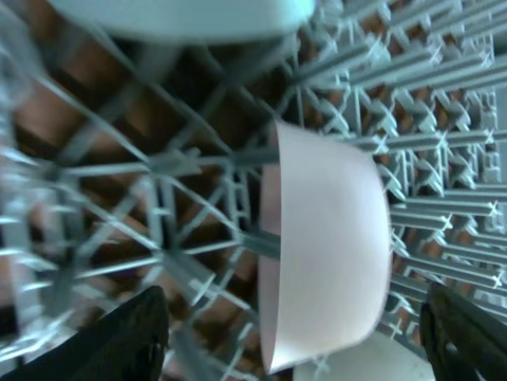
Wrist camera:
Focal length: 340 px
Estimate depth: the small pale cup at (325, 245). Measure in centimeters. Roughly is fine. approx. 13 cm
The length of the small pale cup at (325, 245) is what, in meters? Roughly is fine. approx. 0.09 m
